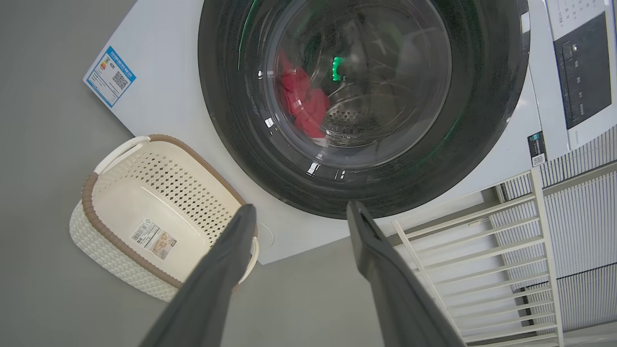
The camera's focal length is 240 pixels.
### How far is pixel (219,20) from me, looking through this camera? No need to be exact.
33 cm

### How far does pixel (374,157) lie from the point of view of this shot? No need to be exact.
45 cm

### How far into the scene is pixel (356,91), counting from the camera? No need to be exact.
46 cm

### what is distance of pixel (246,69) to the camera
No need to be exact.
38 cm

### Which is farther from the spot the photo was taken from, pixel (60,98) or pixel (130,336)?
pixel (60,98)

